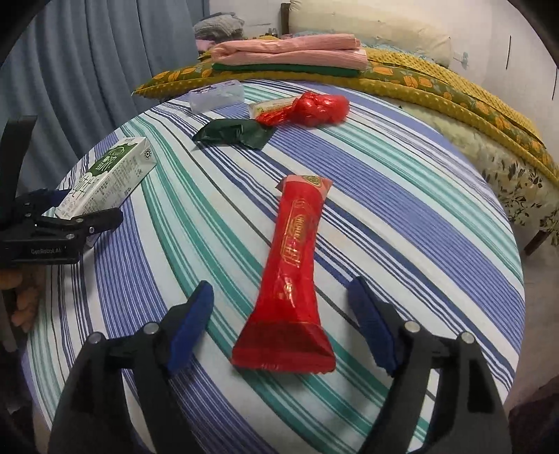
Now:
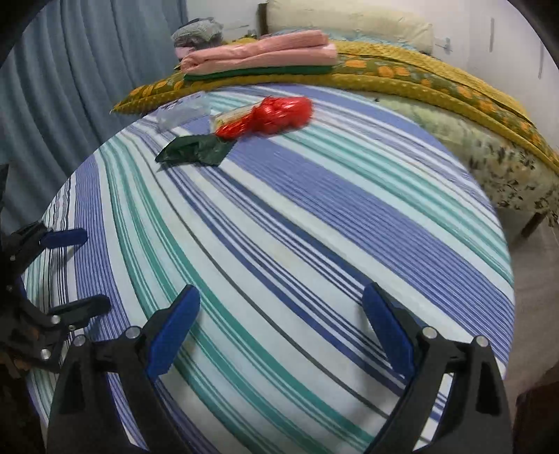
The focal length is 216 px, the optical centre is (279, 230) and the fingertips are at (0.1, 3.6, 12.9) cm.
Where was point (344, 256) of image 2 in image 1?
[390, 243]
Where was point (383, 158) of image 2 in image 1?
[413, 160]
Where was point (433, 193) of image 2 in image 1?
[456, 195]
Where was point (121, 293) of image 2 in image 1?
[152, 268]
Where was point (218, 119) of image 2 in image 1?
[257, 106]
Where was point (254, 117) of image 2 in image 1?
[296, 108]
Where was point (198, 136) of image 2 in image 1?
[239, 119]
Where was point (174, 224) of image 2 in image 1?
[217, 200]
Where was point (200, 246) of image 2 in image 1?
[248, 222]
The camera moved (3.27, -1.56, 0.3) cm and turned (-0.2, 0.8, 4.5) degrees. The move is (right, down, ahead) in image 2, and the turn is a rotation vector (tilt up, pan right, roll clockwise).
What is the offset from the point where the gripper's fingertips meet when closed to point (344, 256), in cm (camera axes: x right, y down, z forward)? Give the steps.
Match in image 1: (390, 243)
Lens distortion: too large to triangulate
Estimated depth: about 13.5 cm
Right of the camera: about 4.2 cm
Down from the camera: about 1.7 cm
From the fingertips = (right, down, depth) - fingertips = (4.2, 1.7, 13.5) - (0.1, 3.6, 12.9) = (4.1, -1.9, 0.6) cm
Between the fingers? maybe
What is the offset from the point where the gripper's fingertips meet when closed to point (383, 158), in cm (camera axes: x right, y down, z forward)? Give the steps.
Match in image 1: (413, 160)
Lens distortion: too large to triangulate
Estimated depth: about 19.6 cm
Right of the camera: about 10.8 cm
Down from the camera: about -7.5 cm
From the fingertips = (right, down, depth) - fingertips = (10.8, -7.5, 19.6) - (0.1, 3.6, 12.9) = (10.7, -11.1, 6.7) cm
Between the fingers? no
